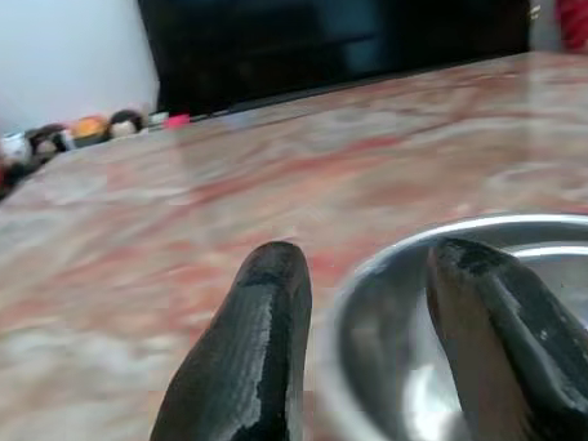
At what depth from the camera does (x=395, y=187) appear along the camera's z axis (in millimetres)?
446

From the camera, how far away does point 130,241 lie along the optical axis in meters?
0.458

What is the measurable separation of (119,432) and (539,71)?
29.48 inches

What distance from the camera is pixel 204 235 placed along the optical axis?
1.429ft

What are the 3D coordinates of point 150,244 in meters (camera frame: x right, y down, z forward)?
(-0.122, 0.020, 0.442)

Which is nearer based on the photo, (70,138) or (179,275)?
(179,275)

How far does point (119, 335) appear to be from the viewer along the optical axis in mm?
320

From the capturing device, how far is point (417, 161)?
1.624 feet

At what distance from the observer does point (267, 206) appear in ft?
1.523

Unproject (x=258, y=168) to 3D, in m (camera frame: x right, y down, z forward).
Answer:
(-0.040, -0.058, 0.579)

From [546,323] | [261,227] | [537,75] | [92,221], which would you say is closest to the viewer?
[546,323]

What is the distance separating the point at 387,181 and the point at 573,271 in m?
0.254

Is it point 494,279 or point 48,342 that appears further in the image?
point 48,342

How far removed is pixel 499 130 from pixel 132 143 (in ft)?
1.850

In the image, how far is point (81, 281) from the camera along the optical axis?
40.2cm

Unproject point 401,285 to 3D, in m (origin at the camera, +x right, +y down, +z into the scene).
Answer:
(0.048, 0.029, 0.233)

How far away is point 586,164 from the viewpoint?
1.359 ft

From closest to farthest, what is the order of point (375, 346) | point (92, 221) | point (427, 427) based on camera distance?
1. point (427, 427)
2. point (375, 346)
3. point (92, 221)

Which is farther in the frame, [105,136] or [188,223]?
[105,136]

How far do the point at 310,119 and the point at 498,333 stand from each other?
700 mm

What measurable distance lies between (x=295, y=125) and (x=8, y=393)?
0.523 meters

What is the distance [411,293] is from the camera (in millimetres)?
229
